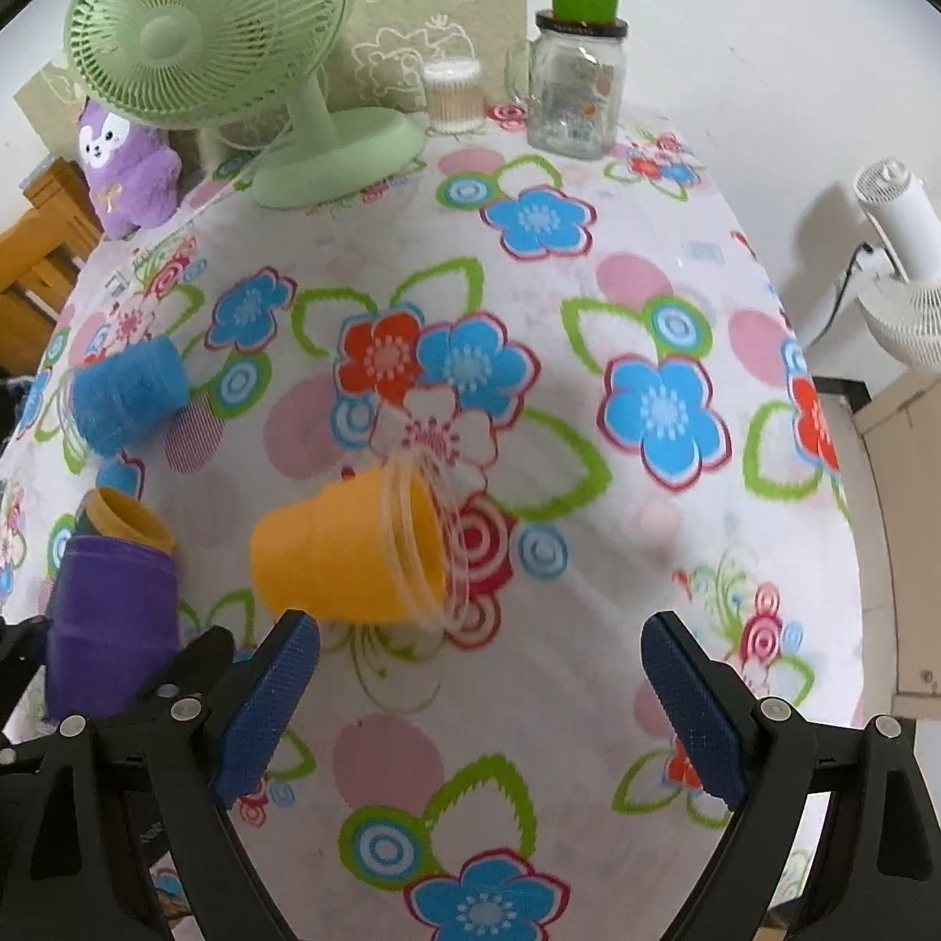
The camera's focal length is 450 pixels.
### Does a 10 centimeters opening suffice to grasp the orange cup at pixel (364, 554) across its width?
Yep

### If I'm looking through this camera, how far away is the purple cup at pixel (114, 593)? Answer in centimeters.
11.7

